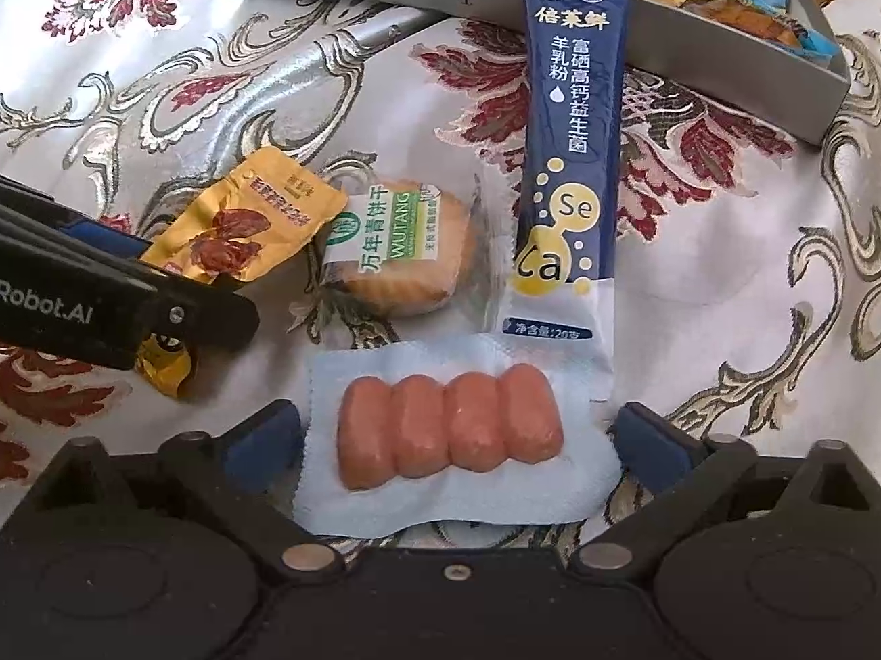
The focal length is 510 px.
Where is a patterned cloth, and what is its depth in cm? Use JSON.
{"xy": [799, 295], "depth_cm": 14.8}
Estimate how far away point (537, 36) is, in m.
0.17
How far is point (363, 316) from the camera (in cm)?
17.0
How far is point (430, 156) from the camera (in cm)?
19.0
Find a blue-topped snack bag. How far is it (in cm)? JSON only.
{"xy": [559, 291], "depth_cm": 15.7}
